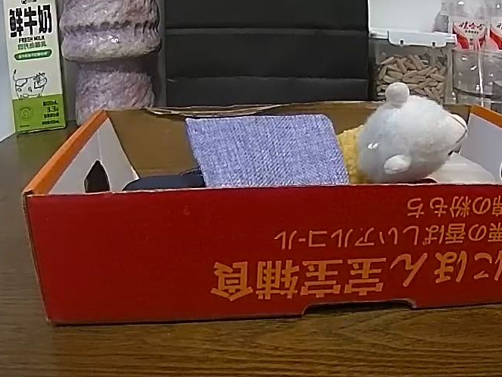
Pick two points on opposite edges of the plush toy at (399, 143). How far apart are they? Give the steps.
True size ≈ 5.1 cm
Opposite edges: (369, 117), (433, 172)
Size in the image = √((433 - 369)² + (172 - 117)²) = 84 px
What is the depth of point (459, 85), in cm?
67.1
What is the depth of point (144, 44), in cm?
69.1
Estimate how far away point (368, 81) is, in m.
0.685
